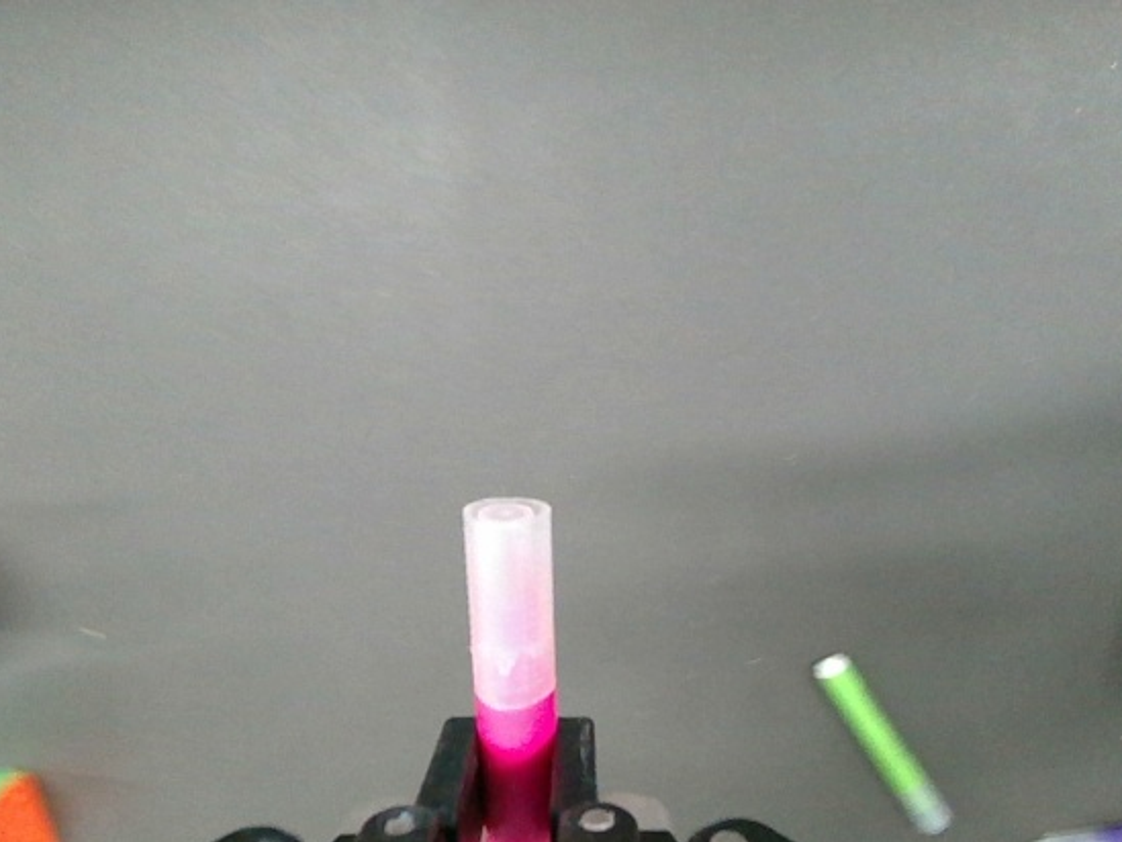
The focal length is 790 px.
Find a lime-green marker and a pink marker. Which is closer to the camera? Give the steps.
Lime-green marker: at (928, 812), depth ≈ 48.3 cm
Pink marker: at (507, 530), depth ≈ 13.2 cm
Compare the depths: 13.2 < 48.3
Answer: pink marker
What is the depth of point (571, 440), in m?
0.440
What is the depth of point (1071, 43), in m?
0.380
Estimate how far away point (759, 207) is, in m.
0.404
